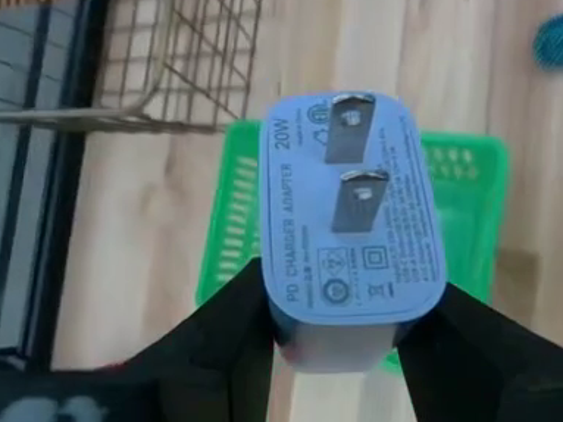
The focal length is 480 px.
**Question:** Looking at this photo, would you say the green basket at (468,165) is nearer to the camera than the light-blue charger block at (347,218)? Write 1 for yes and 0 for no.
**Answer:** 0

**Question:** Is the spot at pixel (535,168) nearer than 0.11 metres to the camera or not? Write 1 for yes and 0 for no.
**Answer:** 0

**Question:** Can you tell how much farther the camera is from the spot at pixel (58,33) than from the spot at pixel (379,59)?
**Answer:** 0.130 metres

**Question:** Work out how far the spot at pixel (419,418) is from the camera's viewpoint.
**Answer:** 0.090 metres

**Question:** Depth check: which is nearer the camera, the spot at pixel (255,310) or the spot at pixel (68,291)?
**Answer:** the spot at pixel (255,310)

**Question:** What's the distance to the spot at pixel (459,410) from the camera position?
**Answer:** 0.073 metres

